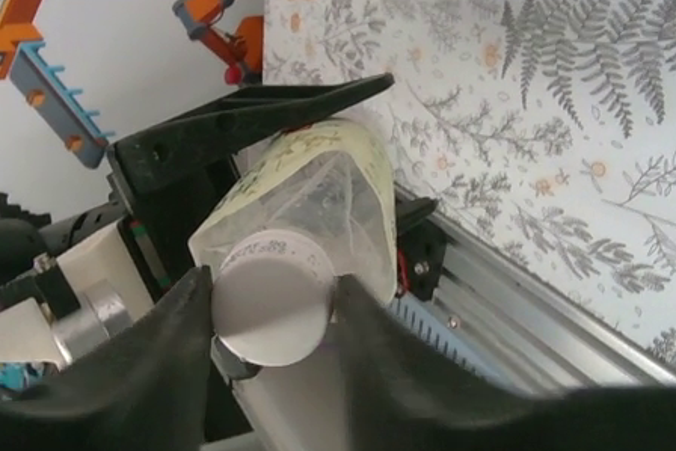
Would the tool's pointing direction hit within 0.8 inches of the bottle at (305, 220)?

Yes

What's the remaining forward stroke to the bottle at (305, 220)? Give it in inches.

Looks like 0.9 inches.

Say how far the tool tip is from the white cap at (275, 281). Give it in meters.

That's about 0.012 meters.

